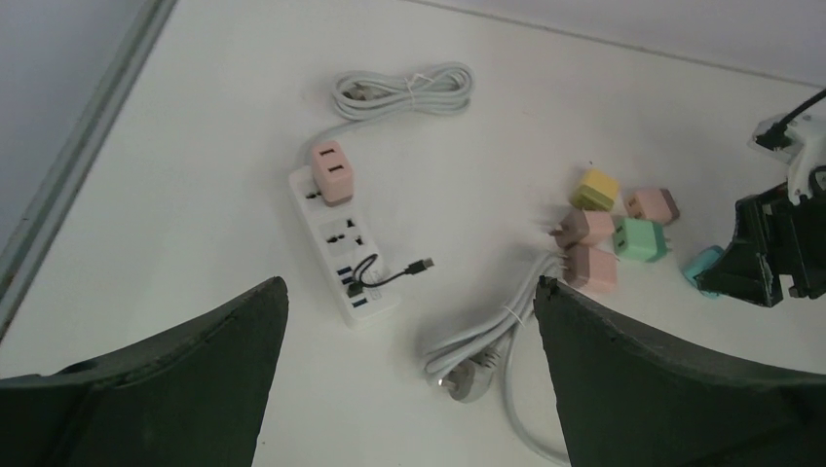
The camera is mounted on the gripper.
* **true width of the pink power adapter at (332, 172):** 3.5 cm
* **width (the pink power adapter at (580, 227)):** 3.5 cm
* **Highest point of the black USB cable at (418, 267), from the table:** 5.5 cm
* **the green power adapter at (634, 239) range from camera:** 44.2 cm
